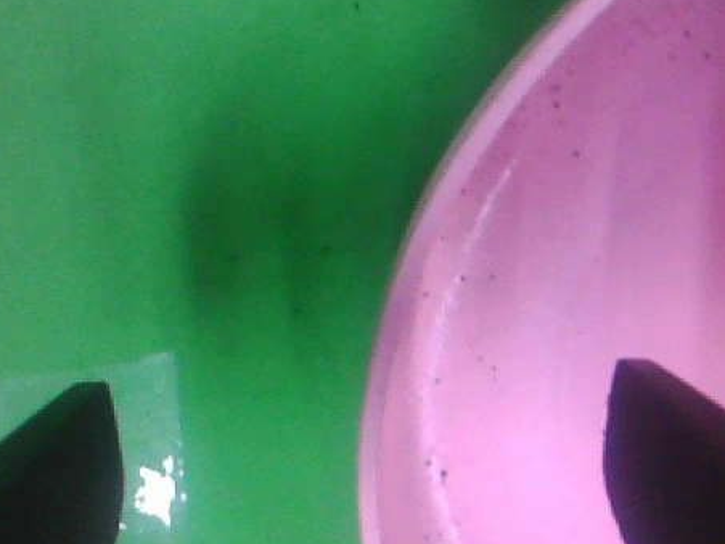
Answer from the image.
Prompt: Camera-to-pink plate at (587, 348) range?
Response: The depth of the pink plate at (587, 348) is 0.150 metres.

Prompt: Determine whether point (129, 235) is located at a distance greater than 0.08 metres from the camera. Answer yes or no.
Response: Yes

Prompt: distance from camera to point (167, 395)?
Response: The range from the camera to point (167, 395) is 0.152 metres.

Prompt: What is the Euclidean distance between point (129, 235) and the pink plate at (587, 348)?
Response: The direct distance between point (129, 235) and the pink plate at (587, 348) works out to 0.085 metres.

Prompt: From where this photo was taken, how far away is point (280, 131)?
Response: The distance between the lens and point (280, 131) is 0.136 metres.

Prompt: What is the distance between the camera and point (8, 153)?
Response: The estimated depth of point (8, 153) from the camera is 0.134 metres.

